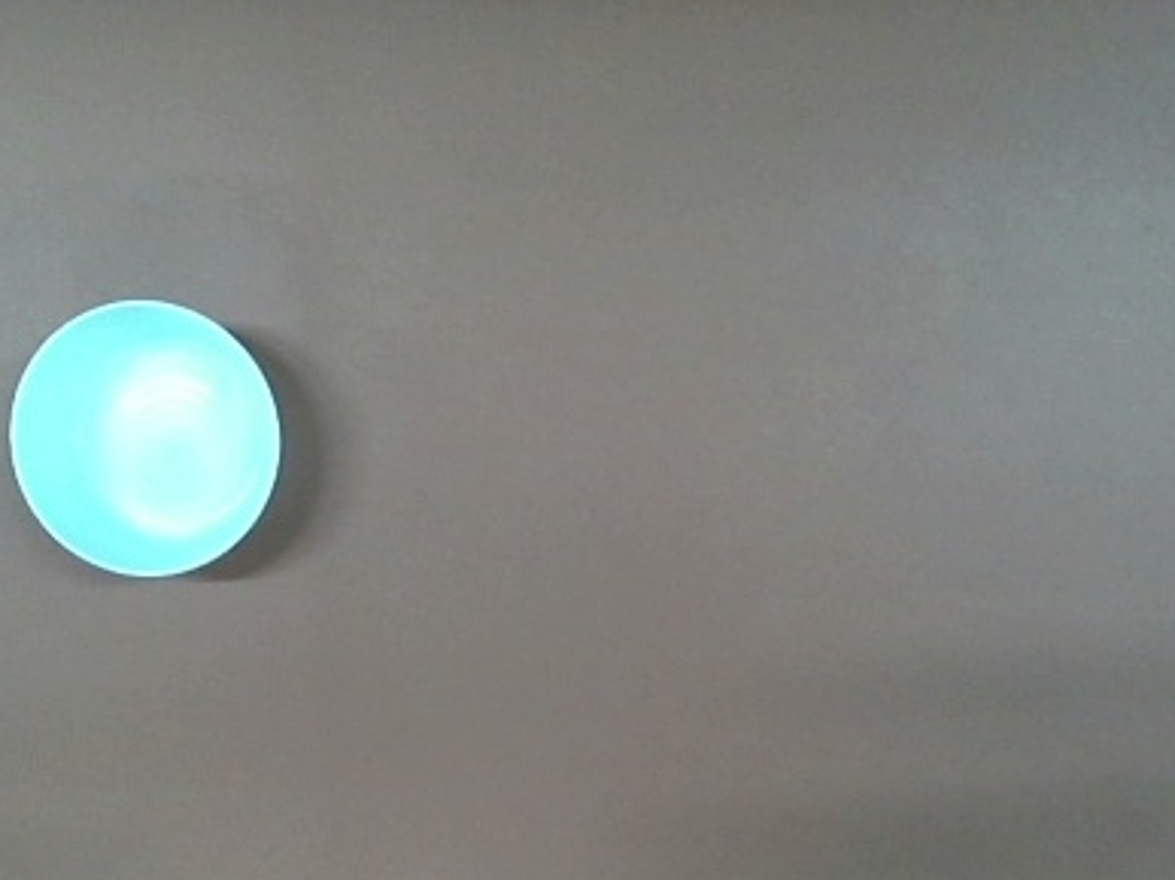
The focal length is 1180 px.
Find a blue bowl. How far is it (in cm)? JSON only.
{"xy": [144, 444], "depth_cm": 54.8}
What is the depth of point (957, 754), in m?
0.56
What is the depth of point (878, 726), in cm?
55.7
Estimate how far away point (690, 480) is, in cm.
54.7
